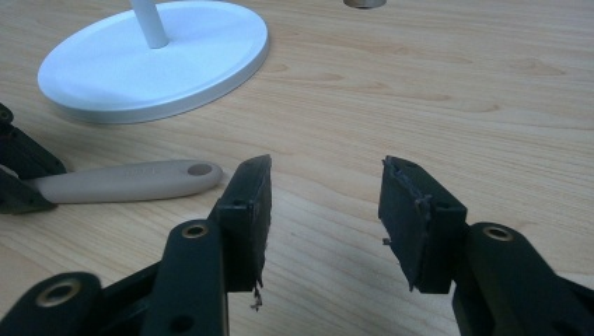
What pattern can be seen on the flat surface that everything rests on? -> It has a light wood grain pattern.
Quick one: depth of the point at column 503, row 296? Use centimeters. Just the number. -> 5.2
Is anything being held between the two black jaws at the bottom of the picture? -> No, the gap between the two black jaws is empty.
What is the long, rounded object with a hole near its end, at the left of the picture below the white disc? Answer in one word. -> Handle
